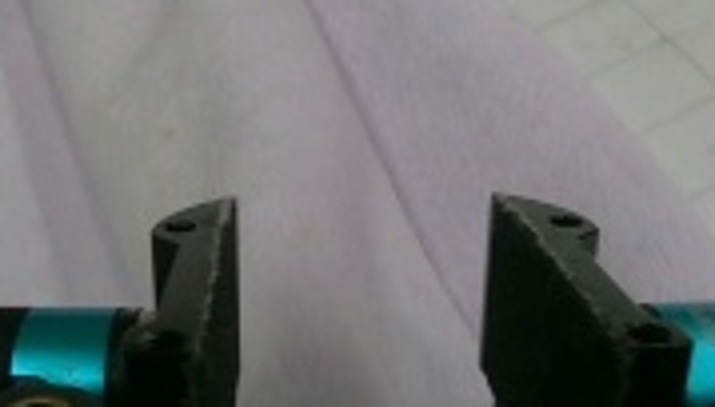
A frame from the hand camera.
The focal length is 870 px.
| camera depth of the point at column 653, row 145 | 0.201 meters |
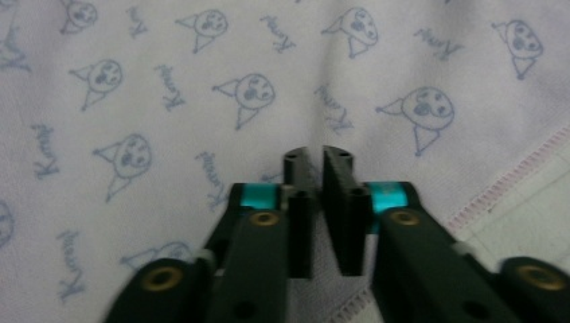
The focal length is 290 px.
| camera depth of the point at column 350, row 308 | 0.096 meters |
